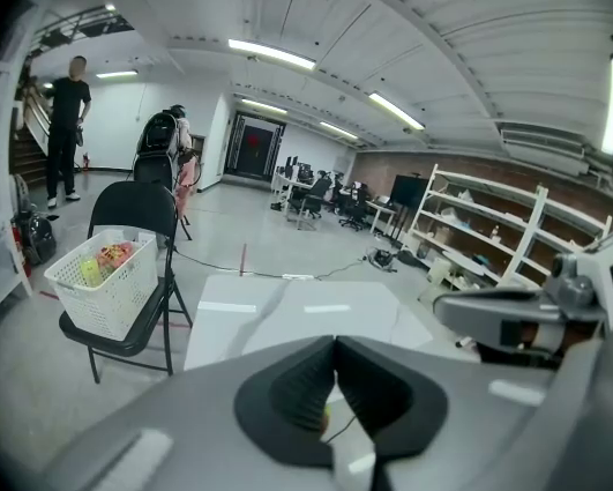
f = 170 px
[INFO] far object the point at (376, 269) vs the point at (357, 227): the point at (357, 227)
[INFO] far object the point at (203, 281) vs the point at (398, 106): the point at (398, 106)
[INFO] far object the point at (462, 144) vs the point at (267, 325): the point at (462, 144)
